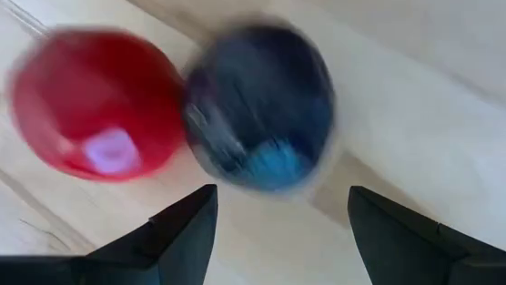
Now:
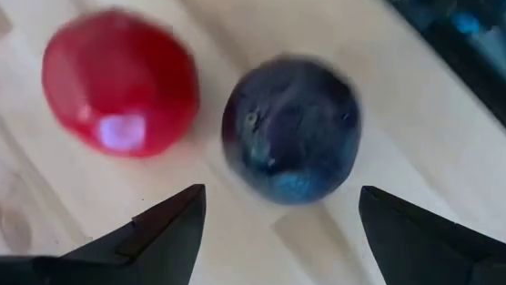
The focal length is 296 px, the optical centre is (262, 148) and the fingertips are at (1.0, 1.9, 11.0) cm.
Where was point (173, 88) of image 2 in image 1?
[146, 91]
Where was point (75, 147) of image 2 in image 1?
[86, 188]
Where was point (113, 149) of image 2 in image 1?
[113, 175]
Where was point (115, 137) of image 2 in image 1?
[107, 161]
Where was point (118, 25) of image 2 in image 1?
[70, 44]
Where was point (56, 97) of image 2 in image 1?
[35, 140]
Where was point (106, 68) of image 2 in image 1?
[69, 93]
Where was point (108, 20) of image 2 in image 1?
[59, 43]
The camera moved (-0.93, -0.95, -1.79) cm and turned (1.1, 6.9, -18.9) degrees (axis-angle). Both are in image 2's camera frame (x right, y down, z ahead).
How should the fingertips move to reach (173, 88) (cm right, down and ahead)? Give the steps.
Match in image 1: (146, 91)
Lens distortion: small
Corrected for the turn = (146, 91) rotated by (-1.1, -6.9, 18.9) degrees = (130, 52)
Shift in x = 130 − 173 = -43 px
Pixels from centre = 130 − 262 = -132 px
Depth = (focal length × move right − pixels from centre × move ahead) / shift = (296 × (-0.93) − (-132) × (-1.79)) / (-43) = (-275.28 − 236.28) / (-43) = -511.56 / (-43) = 11.9 cm
Right of the camera = (x − centre x) × depth / focal length = (173 − 262) × 11.9 / 296 = -3.6 cm
Down from the camera = (y − centre y) × depth / focal length = (88 − 148) × 11.9 / 296 = -2.4 cm
From the fingertips = (right, down, depth) − fingertips = (-3.6, -2.4, 11.9) − (1.0, 1.9, 11.0) = (-4.6, -4.3, 0.9) cm
Between the fingers? no
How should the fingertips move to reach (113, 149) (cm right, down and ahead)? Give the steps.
Match in image 1: (113, 175)
Lens distortion: small
Corrected for the turn = (113, 175) rotated by (-1.1, -6.9, 18.9) degrees = (64, 123)
Shift in x = 64 − 113 = -49 px
Pixels from centre = 64 − 262 = -198 px
Depth = (focal length × move right − pixels from centre × move ahead) / shift = (296 × (-0.93) − (-198) × (-1.79)) / (-49) = (-275.28 − 354.42) / (-49) = -629.7 / (-49) = 12.9 cm
Right of the camera = (x − centre x) × depth / focal length = (113 − 262) × 12.9 / 296 = -6.5 cm
Down from the camera = (y − centre y) × depth / focal length = (149 − 148) × 12.9 / 296 = 0.0 cm
From the fingertips = (right, down, depth) − fingertips = (-6.5, 0.0, 12.9) − (1.0, 1.9, 11.0) = (-7.5, -1.9, 1.9) cm
Between the fingers? no
